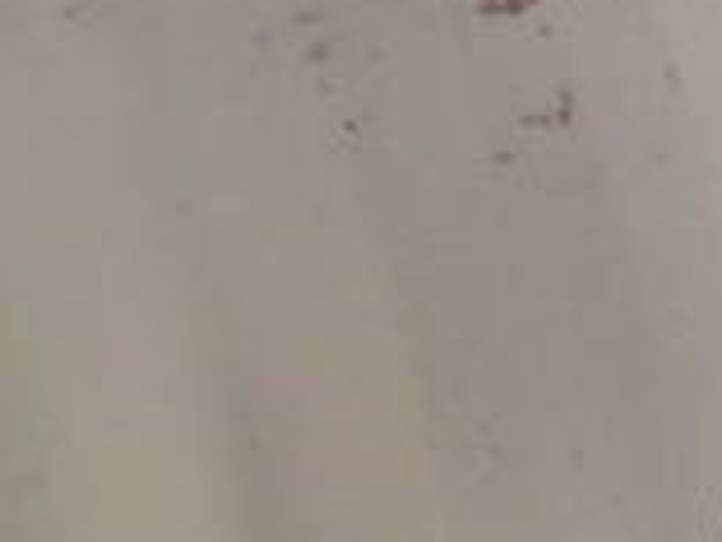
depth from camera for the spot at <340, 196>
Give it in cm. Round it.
27 cm
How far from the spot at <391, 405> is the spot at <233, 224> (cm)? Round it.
6 cm
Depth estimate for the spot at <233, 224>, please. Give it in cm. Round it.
27 cm
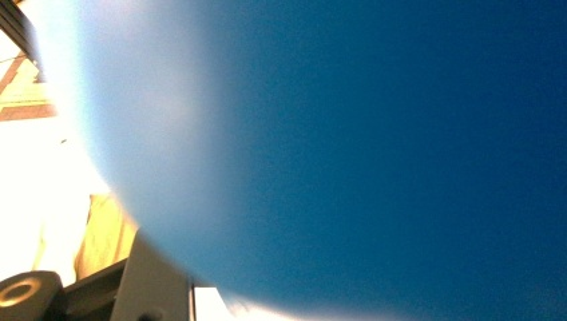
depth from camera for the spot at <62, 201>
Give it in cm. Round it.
35 cm
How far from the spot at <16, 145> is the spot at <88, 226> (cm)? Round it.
116 cm
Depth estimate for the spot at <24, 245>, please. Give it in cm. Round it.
29 cm
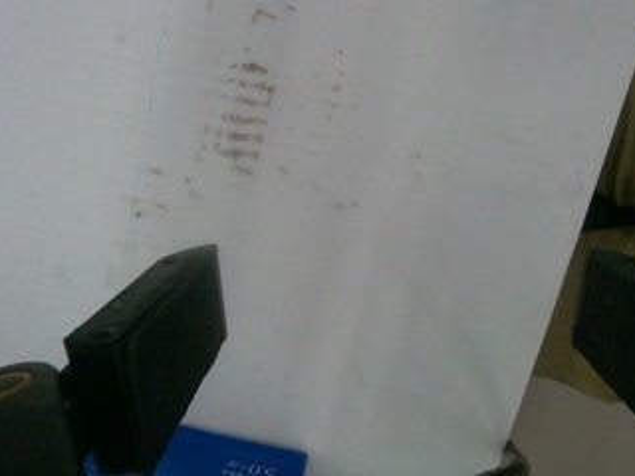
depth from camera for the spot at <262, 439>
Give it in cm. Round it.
32 cm
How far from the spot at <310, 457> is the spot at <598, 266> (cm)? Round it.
29 cm
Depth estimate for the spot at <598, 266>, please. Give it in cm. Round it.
8 cm
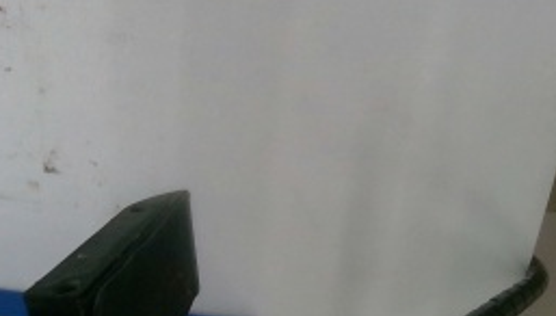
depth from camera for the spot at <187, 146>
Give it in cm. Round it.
25 cm
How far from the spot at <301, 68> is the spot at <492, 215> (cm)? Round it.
12 cm
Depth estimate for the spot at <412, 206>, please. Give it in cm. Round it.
23 cm
